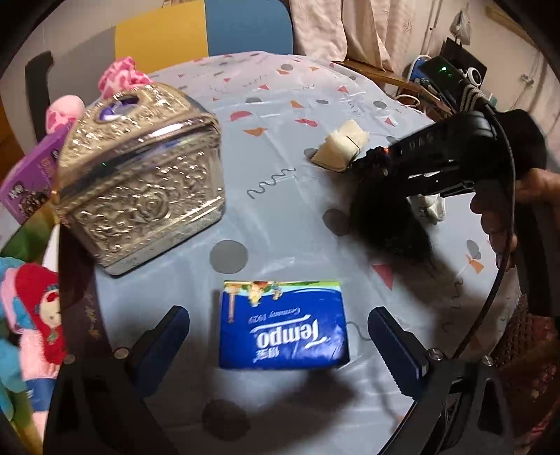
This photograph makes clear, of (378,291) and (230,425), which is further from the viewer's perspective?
(378,291)

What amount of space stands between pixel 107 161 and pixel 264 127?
248 mm

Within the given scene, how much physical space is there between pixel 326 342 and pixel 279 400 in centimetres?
5.0

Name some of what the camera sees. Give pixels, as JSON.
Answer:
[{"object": "thin black cable", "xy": [512, 196]}]

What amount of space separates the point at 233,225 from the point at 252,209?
2.4 cm

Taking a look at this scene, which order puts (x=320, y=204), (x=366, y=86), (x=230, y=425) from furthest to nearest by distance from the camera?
(x=366, y=86)
(x=320, y=204)
(x=230, y=425)

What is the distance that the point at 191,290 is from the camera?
0.146m

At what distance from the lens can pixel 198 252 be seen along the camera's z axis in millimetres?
164

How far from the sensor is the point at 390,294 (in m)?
0.153

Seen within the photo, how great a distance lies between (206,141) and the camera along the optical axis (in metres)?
0.116

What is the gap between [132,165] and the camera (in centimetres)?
9.2

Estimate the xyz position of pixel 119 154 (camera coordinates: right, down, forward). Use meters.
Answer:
(-0.084, -0.048, 0.084)

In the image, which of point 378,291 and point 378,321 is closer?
point 378,321

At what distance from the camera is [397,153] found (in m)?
0.126

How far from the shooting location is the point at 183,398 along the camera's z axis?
3.99 inches

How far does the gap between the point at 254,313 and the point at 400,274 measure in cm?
13.0

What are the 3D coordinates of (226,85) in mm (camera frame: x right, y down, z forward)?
(-119, -369, 389)

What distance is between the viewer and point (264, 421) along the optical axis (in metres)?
0.098
